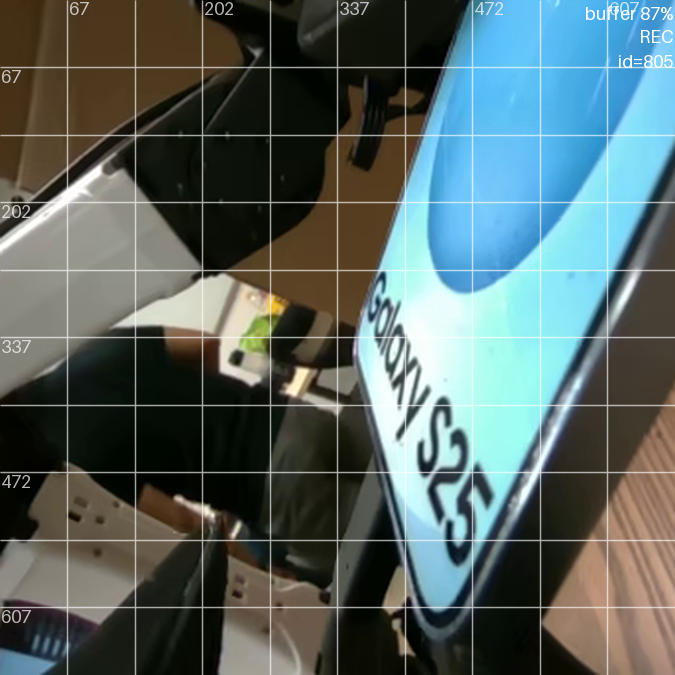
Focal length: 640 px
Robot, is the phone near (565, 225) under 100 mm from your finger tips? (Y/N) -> Y
